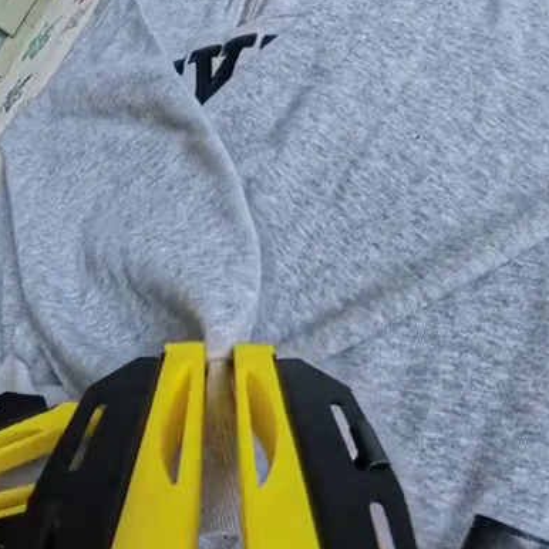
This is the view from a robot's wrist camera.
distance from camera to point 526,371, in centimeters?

Depth: 21.1 centimeters.

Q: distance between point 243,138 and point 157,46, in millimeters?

It comes to 256 millimeters.

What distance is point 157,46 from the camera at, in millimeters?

Point 157,46 sits about 483 millimeters away.

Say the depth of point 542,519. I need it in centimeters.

Point 542,519 sits about 17.4 centimeters away.

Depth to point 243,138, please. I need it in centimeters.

About 35.2 centimeters from the camera.

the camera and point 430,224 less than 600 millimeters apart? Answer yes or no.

yes

